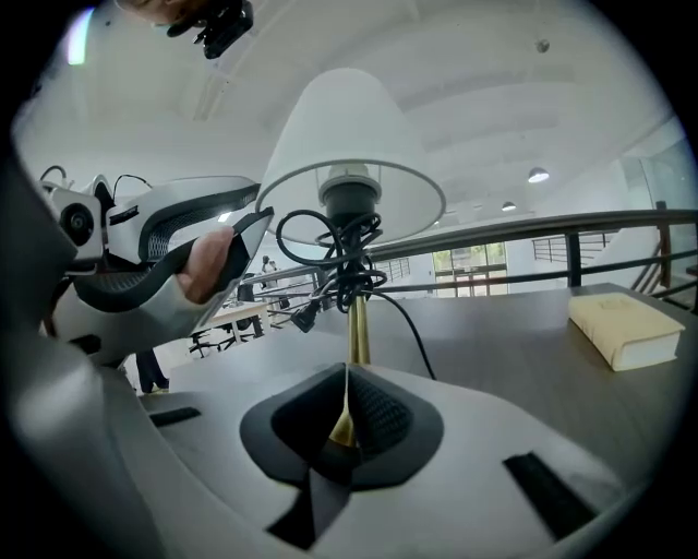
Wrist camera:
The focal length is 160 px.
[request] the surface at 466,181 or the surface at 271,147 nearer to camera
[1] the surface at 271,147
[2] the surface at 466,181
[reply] 1
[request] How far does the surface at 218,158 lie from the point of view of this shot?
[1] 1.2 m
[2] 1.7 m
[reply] 2
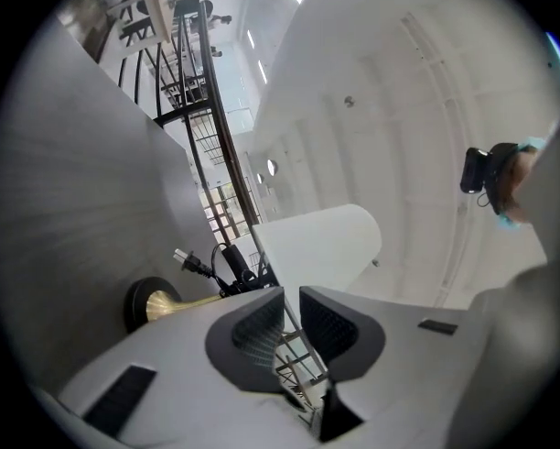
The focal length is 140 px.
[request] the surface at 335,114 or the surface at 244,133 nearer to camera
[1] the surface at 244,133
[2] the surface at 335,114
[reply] 2
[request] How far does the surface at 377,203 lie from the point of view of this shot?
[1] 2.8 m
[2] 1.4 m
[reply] 1
